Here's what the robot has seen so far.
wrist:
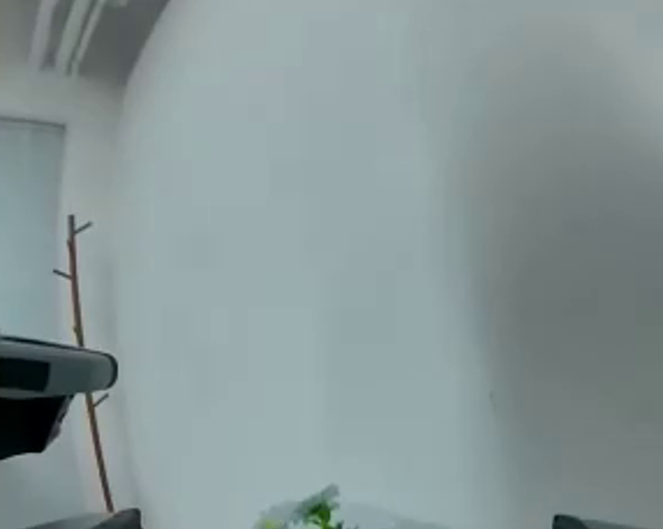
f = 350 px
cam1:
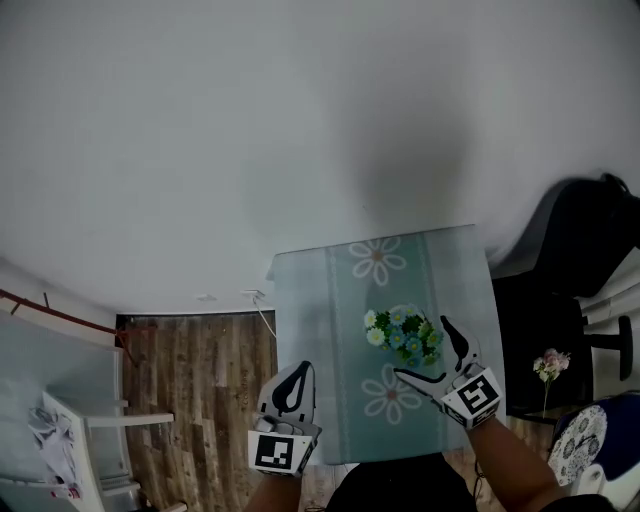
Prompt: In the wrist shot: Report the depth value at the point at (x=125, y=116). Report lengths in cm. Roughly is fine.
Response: About 173 cm from the camera.

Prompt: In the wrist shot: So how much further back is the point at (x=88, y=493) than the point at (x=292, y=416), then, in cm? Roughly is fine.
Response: Approximately 70 cm.

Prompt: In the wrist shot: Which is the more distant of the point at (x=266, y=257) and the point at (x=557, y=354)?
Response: The more distant is the point at (x=266, y=257).

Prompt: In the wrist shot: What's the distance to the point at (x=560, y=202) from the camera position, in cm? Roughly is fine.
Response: The depth is 31 cm.

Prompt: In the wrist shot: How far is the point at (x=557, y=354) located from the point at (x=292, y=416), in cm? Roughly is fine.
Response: Just about 43 cm.

